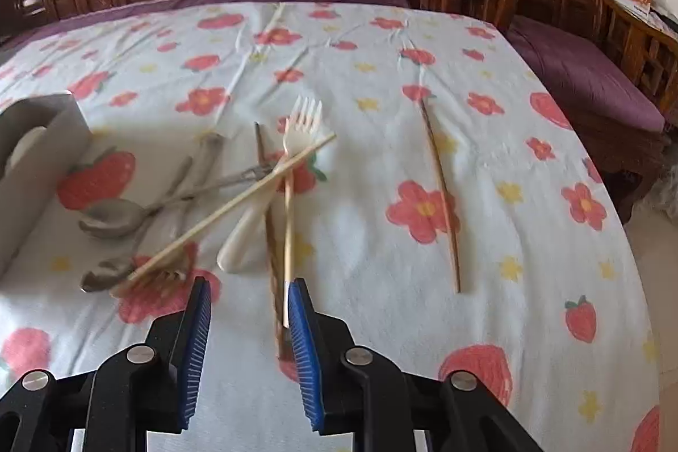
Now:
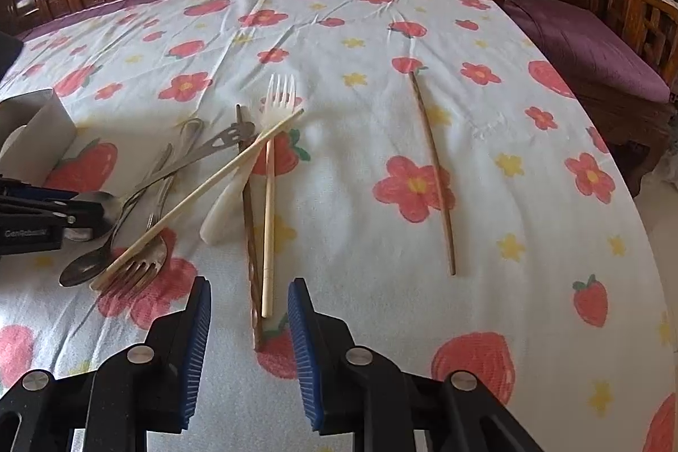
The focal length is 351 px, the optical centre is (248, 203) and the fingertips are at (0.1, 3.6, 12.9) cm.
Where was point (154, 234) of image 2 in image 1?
[178, 246]
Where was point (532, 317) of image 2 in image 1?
[528, 332]
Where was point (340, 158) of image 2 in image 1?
[355, 180]
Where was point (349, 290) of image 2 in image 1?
[364, 303]
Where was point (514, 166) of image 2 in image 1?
[514, 194]
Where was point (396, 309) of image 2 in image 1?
[406, 321]
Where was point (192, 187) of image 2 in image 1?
[217, 201]
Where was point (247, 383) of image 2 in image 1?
[269, 388]
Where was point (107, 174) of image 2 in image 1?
[126, 182]
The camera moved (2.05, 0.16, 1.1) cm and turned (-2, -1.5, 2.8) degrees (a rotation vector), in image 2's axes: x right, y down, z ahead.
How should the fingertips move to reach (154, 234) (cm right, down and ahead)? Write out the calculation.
Same point in image 1: (178, 246)
Lens distortion: small
Corrected for the turn = (178, 246) rotated by (2, 1.5, -2.8) degrees = (190, 237)
Shift in x = 190 − 154 = 36 px
Pixels from centre = 190 − 248 = -58 px
Depth = (focal length × move right − pixels from centre × move ahead) / shift = (351 × 2.05 − (-58) × 1.1) / 36 = (719.55 − (-63.8)) / 36 = 783.35 / 36 = 21.8 cm
Right of the camera ≈ -6.0 cm
Down from the camera ≈ 2.0 cm
From the fingertips = (right, down, depth) − fingertips = (-6.0, 2.0, 21.8) − (0.1, 3.6, 12.9) = (-6.1, -1.6, 8.9) cm
Would closing now pinch that exact spot? no
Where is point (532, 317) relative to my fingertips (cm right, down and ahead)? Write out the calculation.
Same point in image 1: (528, 332)
Lens distortion: too large to triangulate
Depth by eye ≈ 13.7 cm
Right of the camera ≈ 15.5 cm
Down from the camera ≈ 6.2 cm
From the fingertips = (right, down, depth) − fingertips = (15.5, 6.2, 13.7) − (0.1, 3.6, 12.9) = (15.4, 2.6, 0.8) cm
Would closing now pinch that exact spot? no
